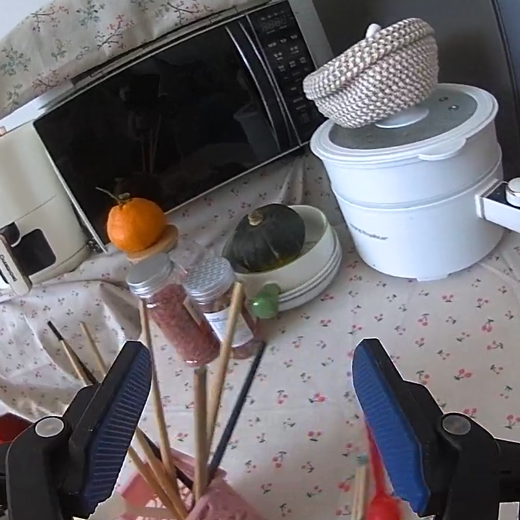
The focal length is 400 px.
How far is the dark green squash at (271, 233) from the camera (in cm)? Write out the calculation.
Actual size: about 9.8 cm
Endpoints: (250, 272), (286, 206)
Apparent size = sqrt((286 - 250)^2 + (272 - 206)^2) = 75 px
Distance from the camera = focal length * actual size / apparent size = 400 * 9.8 / 75 = 52.3 cm
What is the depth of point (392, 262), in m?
0.46
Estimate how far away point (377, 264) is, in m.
0.48
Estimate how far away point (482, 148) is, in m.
0.36
